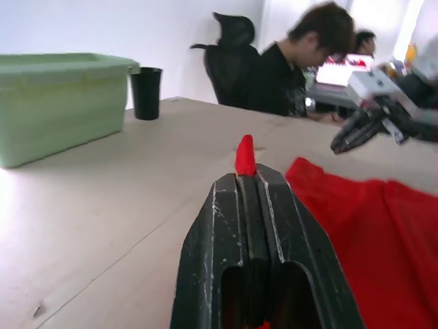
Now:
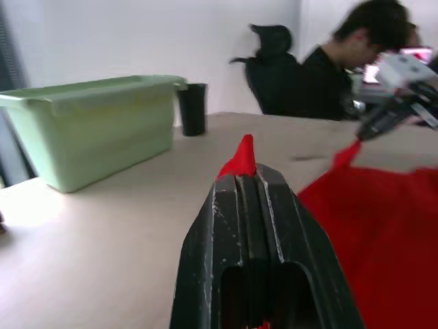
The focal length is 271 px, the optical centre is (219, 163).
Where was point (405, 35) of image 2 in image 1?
[350, 43]
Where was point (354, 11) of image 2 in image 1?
[308, 15]
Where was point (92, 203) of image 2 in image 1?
[37, 180]
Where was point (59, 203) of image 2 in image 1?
[1, 179]
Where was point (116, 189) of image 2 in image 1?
[63, 167]
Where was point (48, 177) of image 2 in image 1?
out of view
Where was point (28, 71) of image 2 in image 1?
out of view
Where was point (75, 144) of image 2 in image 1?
[20, 119]
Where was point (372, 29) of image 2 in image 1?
[323, 33]
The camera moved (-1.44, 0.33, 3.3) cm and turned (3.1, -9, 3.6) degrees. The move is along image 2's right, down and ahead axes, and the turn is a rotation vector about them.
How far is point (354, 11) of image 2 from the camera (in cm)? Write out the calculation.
Same point in image 1: (308, 15)
Lens distortion: small
Without the rotation = (308, 15) rotated by (-3.1, 9, -3.6) degrees = (345, 18)
Shift in x = 345 − 354 = -9 px, too small to triangulate
Depth by eye ≈ 87.9 cm
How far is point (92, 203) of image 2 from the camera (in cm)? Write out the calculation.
Same point in image 1: (37, 180)
Lens distortion: small
Without the rotation = (37, 180) rotated by (-3.1, 9, -3.6) degrees = (94, 202)
Shift in x = 94 − 92 = 2 px, too small to triangulate
Depth by eye ≈ 35.2 cm
